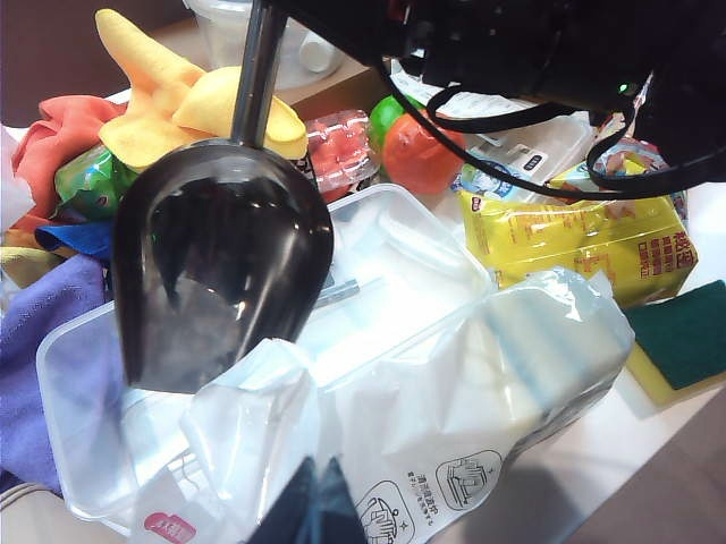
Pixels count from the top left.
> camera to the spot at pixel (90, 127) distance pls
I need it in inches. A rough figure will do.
Somewhere near 20 in.
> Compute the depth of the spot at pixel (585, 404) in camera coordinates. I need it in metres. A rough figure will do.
About 0.34 m from the camera.
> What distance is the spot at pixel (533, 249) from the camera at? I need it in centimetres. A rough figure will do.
I'd estimate 40 cm.
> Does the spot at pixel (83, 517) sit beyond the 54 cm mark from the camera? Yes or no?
No.
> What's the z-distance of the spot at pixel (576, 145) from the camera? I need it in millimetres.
I'd estimate 525 mm.
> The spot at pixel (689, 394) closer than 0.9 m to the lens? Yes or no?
Yes.
